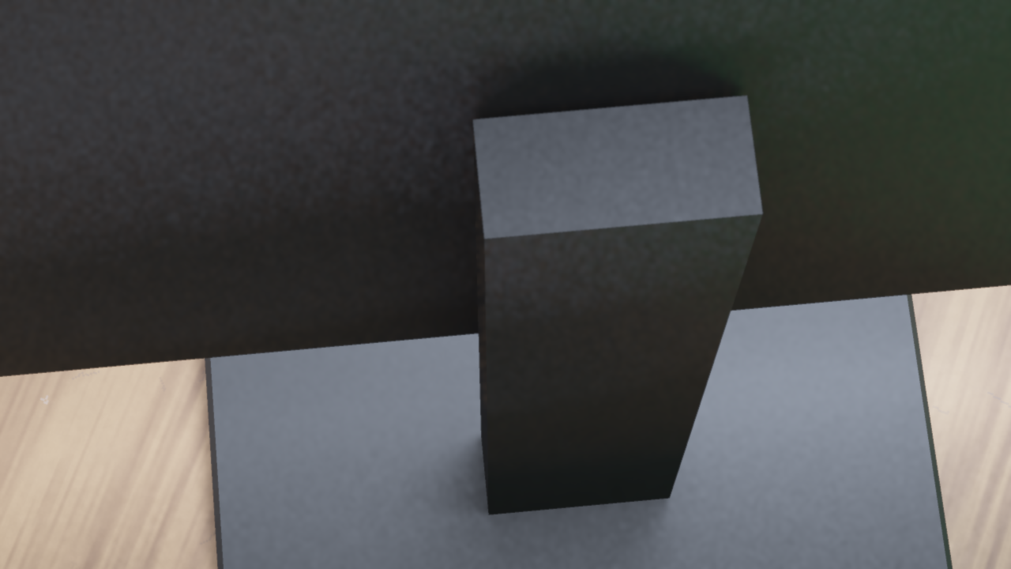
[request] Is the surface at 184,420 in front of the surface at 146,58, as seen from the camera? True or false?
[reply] False.
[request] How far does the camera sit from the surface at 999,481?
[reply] About 75.3 centimeters.
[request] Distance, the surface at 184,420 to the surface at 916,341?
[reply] About 22.7 centimeters.
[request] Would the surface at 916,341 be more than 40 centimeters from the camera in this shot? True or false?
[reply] True.
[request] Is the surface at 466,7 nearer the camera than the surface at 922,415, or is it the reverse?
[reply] The surface at 466,7.
